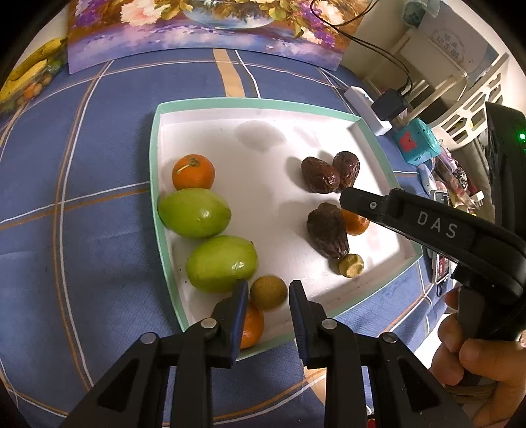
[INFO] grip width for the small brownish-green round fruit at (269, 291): 2.4 cm
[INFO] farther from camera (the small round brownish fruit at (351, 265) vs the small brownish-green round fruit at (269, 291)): the small round brownish fruit
